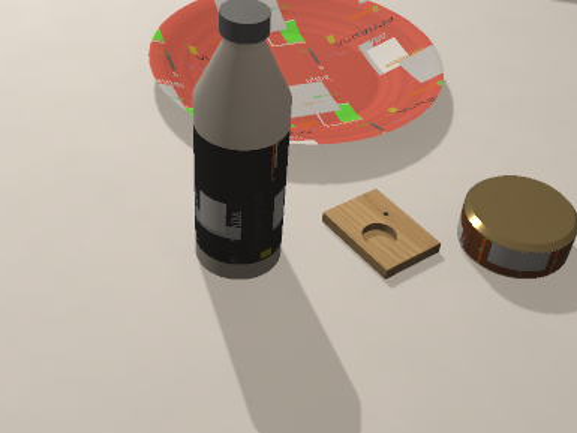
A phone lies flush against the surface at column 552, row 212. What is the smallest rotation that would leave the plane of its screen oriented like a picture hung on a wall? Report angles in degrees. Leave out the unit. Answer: 90
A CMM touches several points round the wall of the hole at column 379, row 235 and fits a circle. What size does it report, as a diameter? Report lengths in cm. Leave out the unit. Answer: 2.7
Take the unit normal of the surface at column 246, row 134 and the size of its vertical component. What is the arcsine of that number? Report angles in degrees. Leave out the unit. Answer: 0
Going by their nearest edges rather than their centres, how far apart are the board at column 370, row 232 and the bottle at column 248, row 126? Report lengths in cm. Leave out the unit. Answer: 4.1
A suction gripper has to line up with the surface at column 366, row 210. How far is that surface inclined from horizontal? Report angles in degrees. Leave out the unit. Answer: 0
